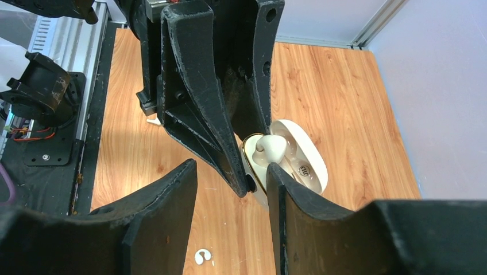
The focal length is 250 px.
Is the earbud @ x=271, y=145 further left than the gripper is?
no
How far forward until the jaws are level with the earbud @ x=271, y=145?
0.8 cm
